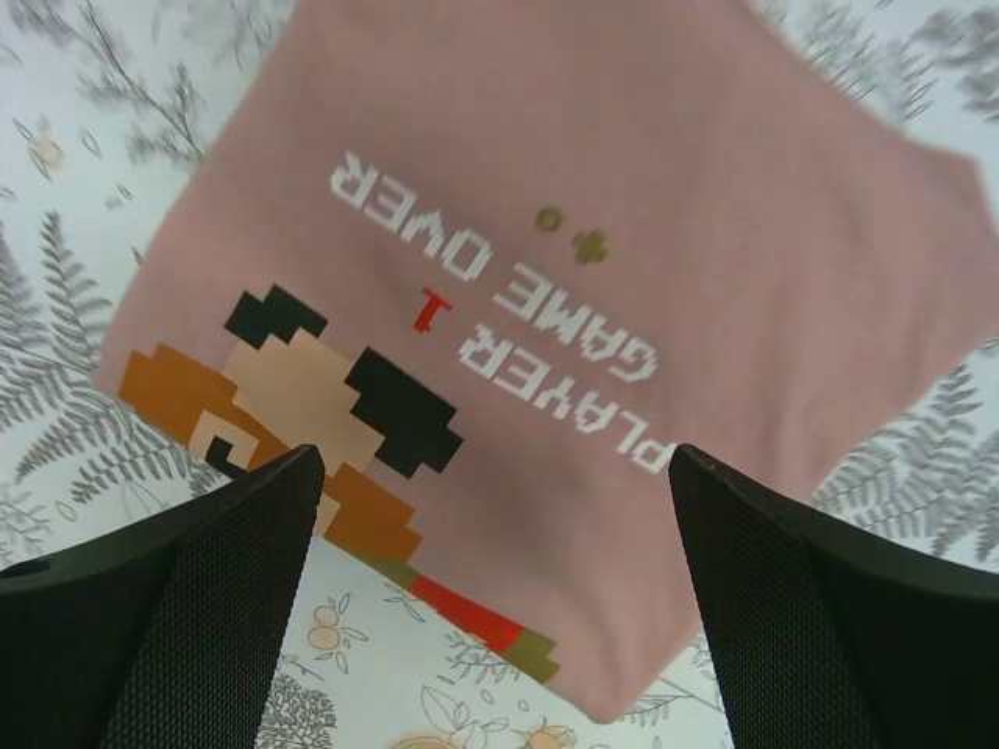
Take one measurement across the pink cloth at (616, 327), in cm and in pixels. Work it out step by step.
Real size ≈ 22.6 cm
Opposite edges: (255, 85), (829, 469)
Apparent size = √((829 - 255)² + (469 - 85)²) = 691 px
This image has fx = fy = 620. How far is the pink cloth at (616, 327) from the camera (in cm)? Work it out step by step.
Depth = focal length · real size / apparent size = 620 · 22.6 / 691 = 20.3 cm
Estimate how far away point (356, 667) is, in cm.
24.8
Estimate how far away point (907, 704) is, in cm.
6.4
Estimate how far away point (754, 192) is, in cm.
18.0
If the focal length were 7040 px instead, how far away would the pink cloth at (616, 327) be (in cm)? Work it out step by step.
Depth = focal length · real size / apparent size = 7040 · 22.6 / 691 = 230.3 cm
